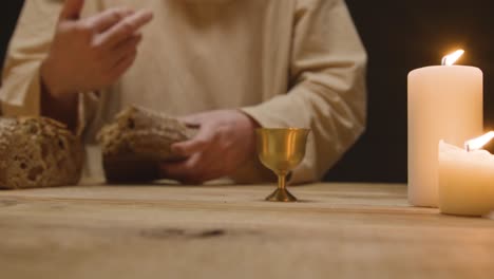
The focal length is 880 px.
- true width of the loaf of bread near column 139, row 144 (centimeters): 10.8
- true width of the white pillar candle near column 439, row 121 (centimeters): 7.6
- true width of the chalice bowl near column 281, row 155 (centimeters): 5.1
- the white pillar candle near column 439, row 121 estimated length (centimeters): 14.9
